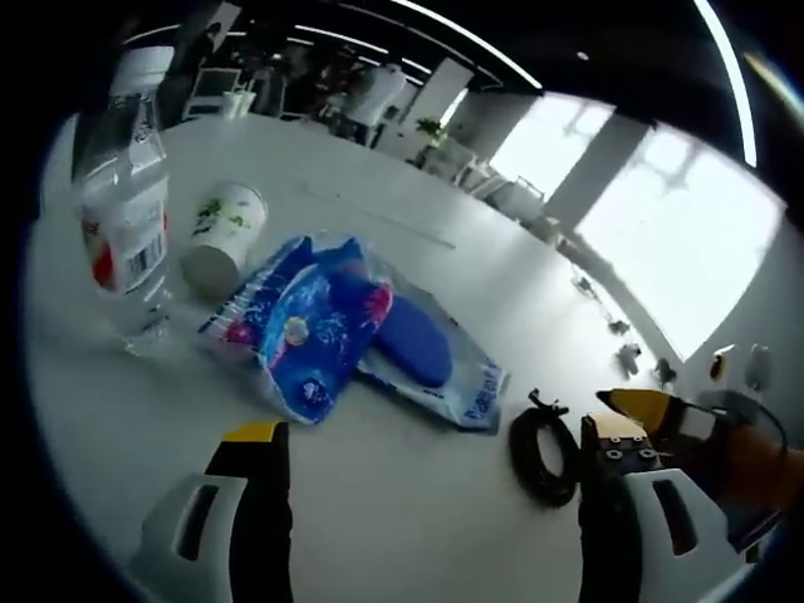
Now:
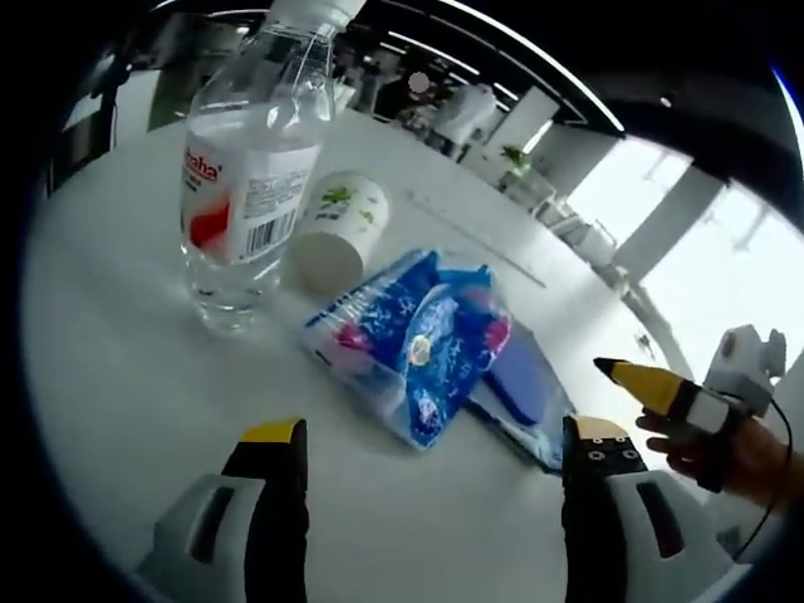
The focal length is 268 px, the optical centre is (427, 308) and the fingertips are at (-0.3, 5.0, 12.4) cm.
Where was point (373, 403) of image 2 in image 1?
[258, 389]
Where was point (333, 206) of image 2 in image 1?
[206, 220]
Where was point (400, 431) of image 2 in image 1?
[283, 410]
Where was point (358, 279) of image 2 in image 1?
[238, 279]
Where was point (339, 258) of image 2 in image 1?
[217, 264]
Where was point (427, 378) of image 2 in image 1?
[306, 357]
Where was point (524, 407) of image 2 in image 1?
[426, 369]
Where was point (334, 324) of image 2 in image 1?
[223, 324]
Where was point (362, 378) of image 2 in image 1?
[246, 369]
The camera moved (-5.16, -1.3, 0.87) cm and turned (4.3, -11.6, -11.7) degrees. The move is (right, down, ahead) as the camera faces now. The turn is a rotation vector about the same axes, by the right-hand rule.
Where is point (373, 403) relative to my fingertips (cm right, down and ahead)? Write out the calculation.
Same point in image 1: (258, 389)
Lens distortion: too large to triangulate
Depth ≈ 13.3 cm
Right of the camera ≈ -2.9 cm
Down from the camera ≈ 5.0 cm
From the fingertips = (right, down, depth) - fingertips = (-2.9, 5.0, 13.3) - (-0.3, 5.0, 12.4) = (-2.6, 0.0, 0.9) cm
Between the fingers? maybe
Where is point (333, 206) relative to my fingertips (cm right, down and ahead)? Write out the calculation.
Same point in image 1: (206, 220)
Lens distortion: too large to triangulate
Depth ≈ 16.2 cm
Right of the camera ≈ -6.3 cm
Down from the camera ≈ -6.9 cm
From the fingertips = (right, down, depth) - fingertips = (-6.3, -6.9, 16.2) - (-0.3, 5.0, 12.4) = (-6.0, -11.9, 3.8) cm
Between the fingers? no
